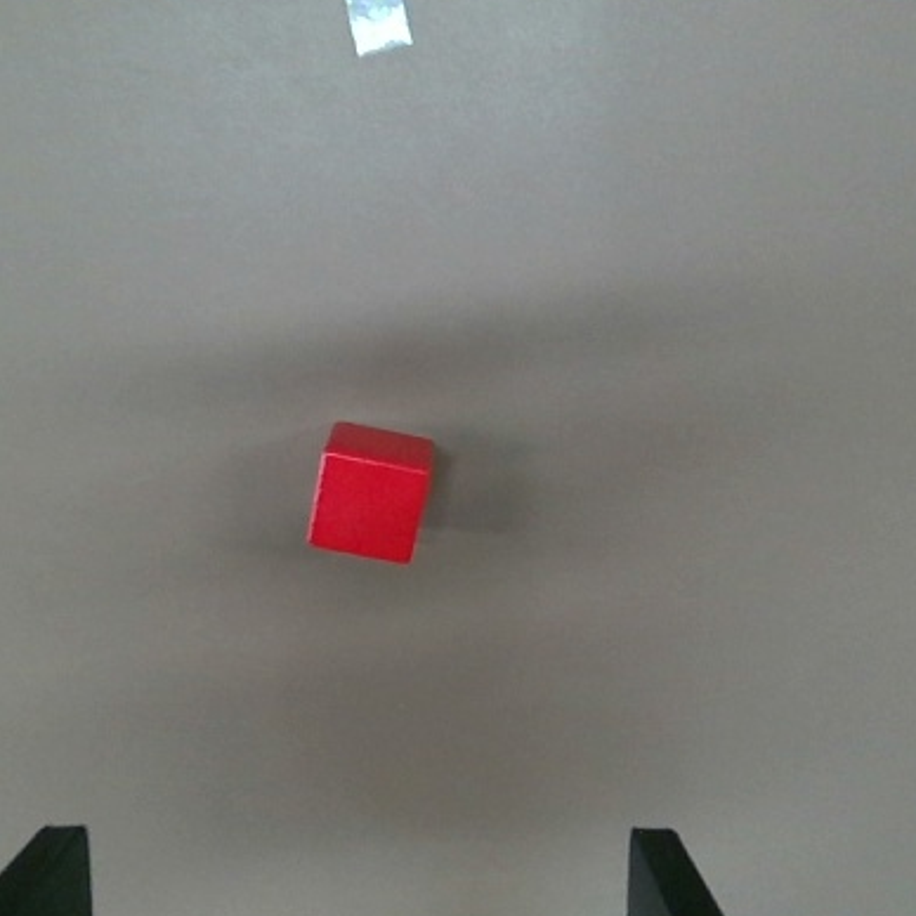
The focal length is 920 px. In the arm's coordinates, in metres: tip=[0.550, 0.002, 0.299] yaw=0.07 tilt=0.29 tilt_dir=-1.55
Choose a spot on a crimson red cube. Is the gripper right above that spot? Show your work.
Crimson red cube: pixel (374, 494)
Spot straight below the gripper: (407, 401)
Gap right in the picture ≈ -0.014 m
Gap up in the picture ≈ -0.029 m
Picture right, in the arm's axes = (cos(yaw), sin(yaw)) = (cos(0.07), sin(0.07)) = (0.998, 0.070)
Picture up, in the arm's axes = (-sin(yaw), cos(yaw)) = (-0.070, 0.998)
Move = gap right × picture right + gap up × picture up = -0.014 × (0.998, 0.070) + (-0.029) × (-0.070, 0.998) = (-0.012, -0.030) m
Target = tip + move = (0.550, 0.002) + (-0.012, -0.030) = (0.538, -0.028) m
Length of the move = √((-0.012)² + (-0.030)²) = 0.032 m
Lined up (within 0.02 m)? 0.032 ≥ 0.02, so no
